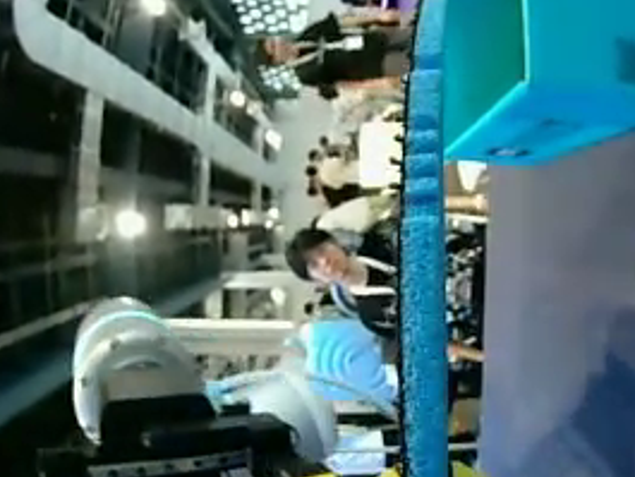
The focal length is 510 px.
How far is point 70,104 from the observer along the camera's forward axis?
5.693 m

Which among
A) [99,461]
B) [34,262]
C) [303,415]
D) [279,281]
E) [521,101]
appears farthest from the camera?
[279,281]

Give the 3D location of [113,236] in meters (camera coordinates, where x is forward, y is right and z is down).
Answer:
(6.763, -2.912, -0.079)

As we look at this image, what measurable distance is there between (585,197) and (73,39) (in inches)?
256.40

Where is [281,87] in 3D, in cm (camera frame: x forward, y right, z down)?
(772.9, -63.4, -236.4)

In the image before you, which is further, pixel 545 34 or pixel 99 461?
pixel 545 34

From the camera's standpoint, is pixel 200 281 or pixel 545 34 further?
pixel 200 281

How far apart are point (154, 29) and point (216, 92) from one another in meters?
1.516

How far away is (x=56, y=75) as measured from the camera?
534.1 centimetres

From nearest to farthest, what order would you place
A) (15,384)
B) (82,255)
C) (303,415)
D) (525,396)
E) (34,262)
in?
(303,415)
(525,396)
(15,384)
(34,262)
(82,255)

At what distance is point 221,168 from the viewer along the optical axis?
314.28 inches

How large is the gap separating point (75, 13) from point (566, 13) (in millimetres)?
6711

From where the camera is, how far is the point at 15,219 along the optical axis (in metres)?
4.952

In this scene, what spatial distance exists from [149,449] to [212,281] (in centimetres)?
774.6

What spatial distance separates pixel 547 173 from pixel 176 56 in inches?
320.74

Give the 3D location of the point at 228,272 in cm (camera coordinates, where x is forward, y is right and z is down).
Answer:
(781.7, -139.8, 50.2)

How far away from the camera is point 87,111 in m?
6.031

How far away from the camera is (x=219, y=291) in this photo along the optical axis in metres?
7.767

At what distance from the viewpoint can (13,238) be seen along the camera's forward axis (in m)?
4.921

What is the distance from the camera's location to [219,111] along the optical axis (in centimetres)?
800.6

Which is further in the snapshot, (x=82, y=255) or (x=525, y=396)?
(x=82, y=255)

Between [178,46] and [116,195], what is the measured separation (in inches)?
106.04

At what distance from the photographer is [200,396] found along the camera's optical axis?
26.2cm
